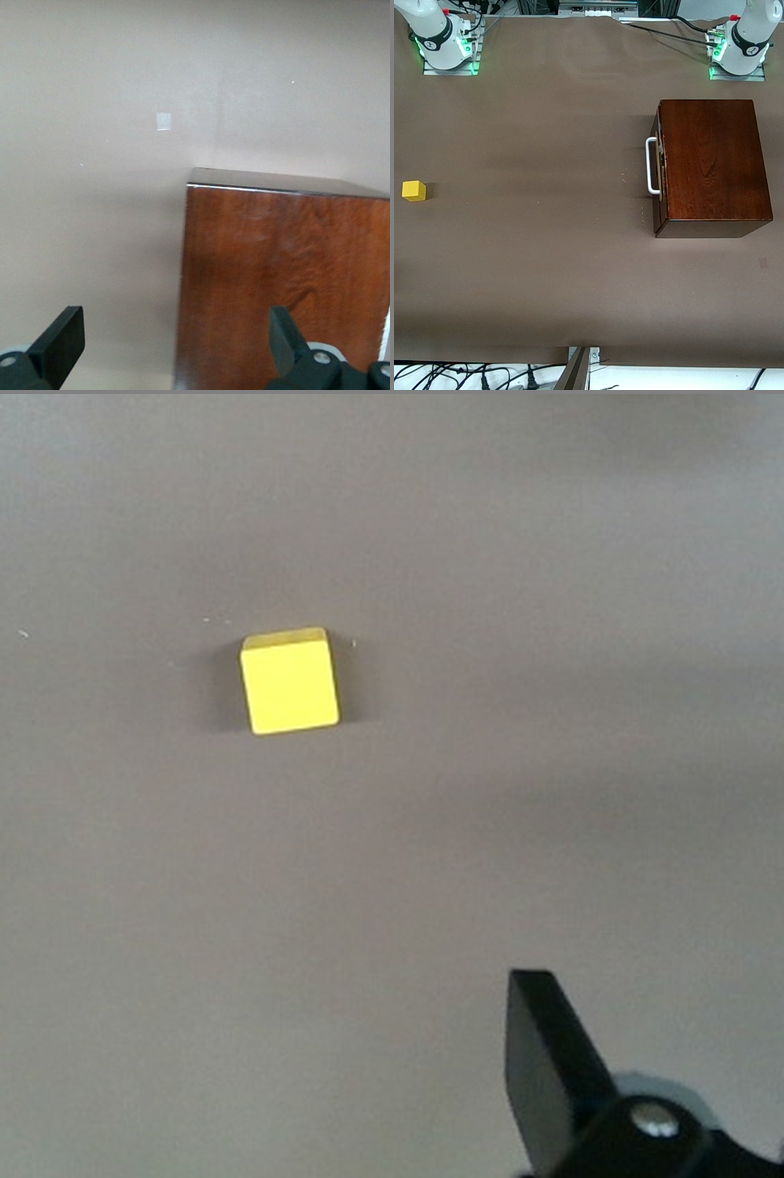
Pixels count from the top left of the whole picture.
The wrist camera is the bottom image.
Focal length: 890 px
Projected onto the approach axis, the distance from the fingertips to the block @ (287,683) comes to 13.3 inches.
